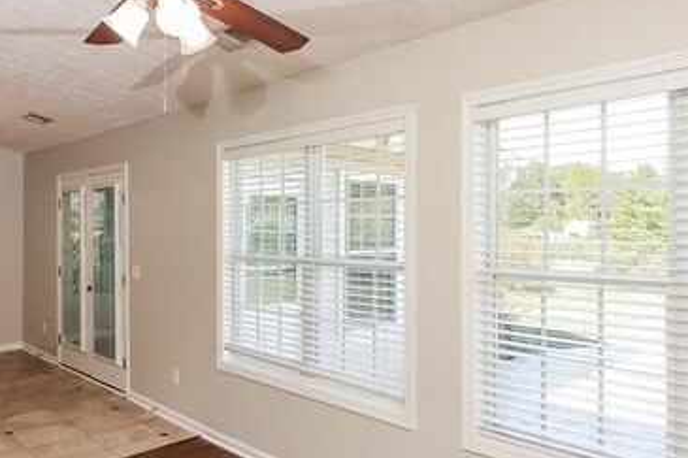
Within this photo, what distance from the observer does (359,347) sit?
312cm

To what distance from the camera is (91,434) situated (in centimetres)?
405

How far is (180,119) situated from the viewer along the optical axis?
14.3 feet

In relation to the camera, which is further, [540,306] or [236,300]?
[236,300]

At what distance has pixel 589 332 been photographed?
225 cm

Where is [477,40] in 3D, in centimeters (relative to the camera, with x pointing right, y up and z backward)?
(60, 85, -257)

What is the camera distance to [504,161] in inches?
99.8

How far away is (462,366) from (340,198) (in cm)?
120

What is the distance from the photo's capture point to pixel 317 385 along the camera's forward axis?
330cm

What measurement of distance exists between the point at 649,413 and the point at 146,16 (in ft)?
7.17

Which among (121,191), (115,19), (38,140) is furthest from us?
(38,140)

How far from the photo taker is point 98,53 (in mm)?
3421

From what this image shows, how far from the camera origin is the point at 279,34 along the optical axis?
5.91 ft

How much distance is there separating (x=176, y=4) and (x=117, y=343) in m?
4.39

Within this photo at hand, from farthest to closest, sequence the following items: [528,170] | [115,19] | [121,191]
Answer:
[121,191] → [528,170] → [115,19]

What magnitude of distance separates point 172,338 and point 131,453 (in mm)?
952

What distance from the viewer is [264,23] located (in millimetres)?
1723

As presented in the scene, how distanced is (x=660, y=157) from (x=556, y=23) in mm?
688

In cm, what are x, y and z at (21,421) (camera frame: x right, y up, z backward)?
(-259, -155, -429)

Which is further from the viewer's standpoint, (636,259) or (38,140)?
(38,140)

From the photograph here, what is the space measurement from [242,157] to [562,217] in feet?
7.35

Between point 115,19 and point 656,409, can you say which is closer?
point 115,19

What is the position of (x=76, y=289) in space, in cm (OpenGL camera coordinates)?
(-288, -65, -583)
